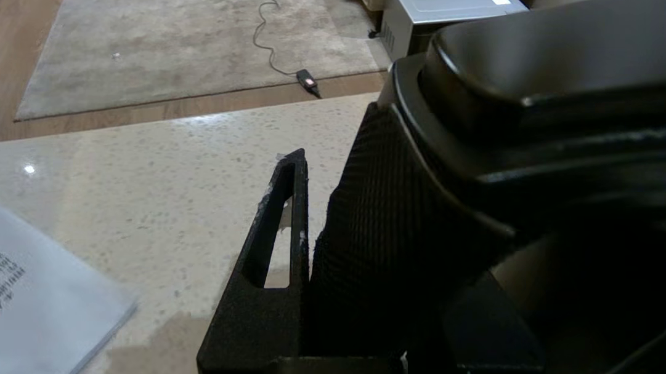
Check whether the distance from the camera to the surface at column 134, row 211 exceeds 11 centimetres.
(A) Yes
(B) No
A
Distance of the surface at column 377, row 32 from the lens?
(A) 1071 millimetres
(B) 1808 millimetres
B
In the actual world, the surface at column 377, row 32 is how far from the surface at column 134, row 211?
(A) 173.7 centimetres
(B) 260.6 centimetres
A
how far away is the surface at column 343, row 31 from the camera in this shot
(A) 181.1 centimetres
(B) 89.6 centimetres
A
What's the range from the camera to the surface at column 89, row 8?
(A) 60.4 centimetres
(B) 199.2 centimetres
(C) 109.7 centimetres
B
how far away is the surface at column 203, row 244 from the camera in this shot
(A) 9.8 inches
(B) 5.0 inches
A
